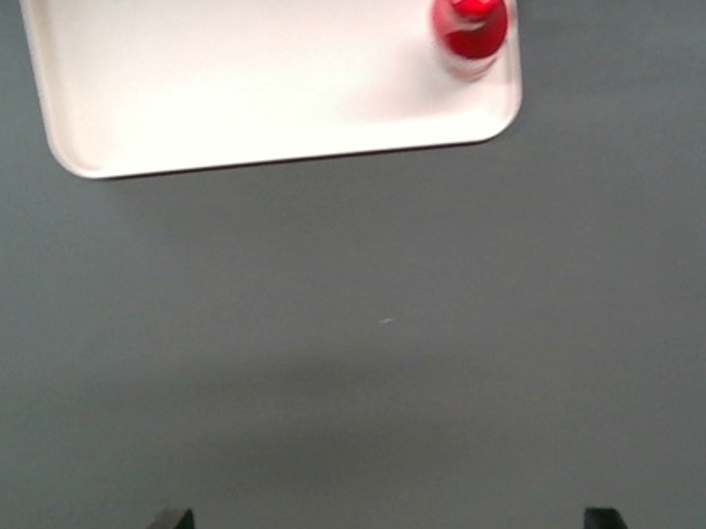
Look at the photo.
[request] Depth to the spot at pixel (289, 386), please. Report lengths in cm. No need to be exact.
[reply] Maybe 58 centimeters.
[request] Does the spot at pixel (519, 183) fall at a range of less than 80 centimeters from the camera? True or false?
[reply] true
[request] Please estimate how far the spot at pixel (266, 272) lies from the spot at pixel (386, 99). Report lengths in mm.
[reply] About 173 millimeters.
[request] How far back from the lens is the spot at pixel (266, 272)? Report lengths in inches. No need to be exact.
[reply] Roughly 22 inches.
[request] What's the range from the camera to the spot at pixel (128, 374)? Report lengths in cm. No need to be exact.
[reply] 60 centimeters, roughly.
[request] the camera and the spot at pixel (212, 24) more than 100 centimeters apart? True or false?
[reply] false
